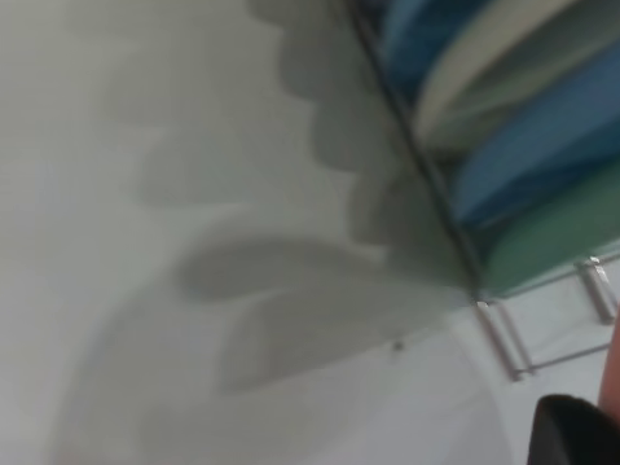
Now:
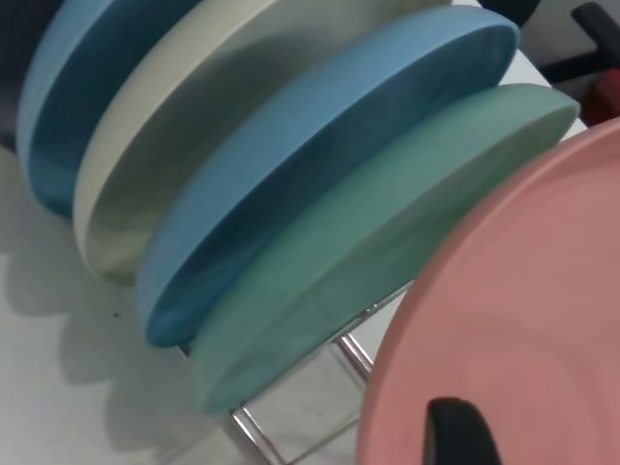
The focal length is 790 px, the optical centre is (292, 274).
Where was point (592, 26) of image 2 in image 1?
out of view
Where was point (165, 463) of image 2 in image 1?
[423, 336]
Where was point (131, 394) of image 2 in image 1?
[402, 264]
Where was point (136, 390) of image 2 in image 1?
[406, 261]
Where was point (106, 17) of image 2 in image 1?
out of view
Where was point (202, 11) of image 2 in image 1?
out of view
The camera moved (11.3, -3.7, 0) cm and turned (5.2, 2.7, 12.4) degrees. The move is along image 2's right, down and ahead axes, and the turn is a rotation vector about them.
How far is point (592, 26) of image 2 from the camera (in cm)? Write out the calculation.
Match in image 1: out of view, so can't triangulate
Depth ≈ 134.4 cm
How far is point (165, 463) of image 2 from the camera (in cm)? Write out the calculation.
Match in image 1: (423, 336)
Lens distortion: small
With the camera's turn undone = (423, 336) rotated by (-5.2, -2.7, -12.4) degrees = (404, 382)
Disparity in x = 404 − 165 = 239 px
Pixels from centre = 404 − 292 = 112 px
Depth = (focal length × move right − pixels from centre × move ahead) / disparity = (790 × 11.3 − 112 × 0) / 239 = (8927 − 0) / 239 = 8927 / 239 = 37.4 cm
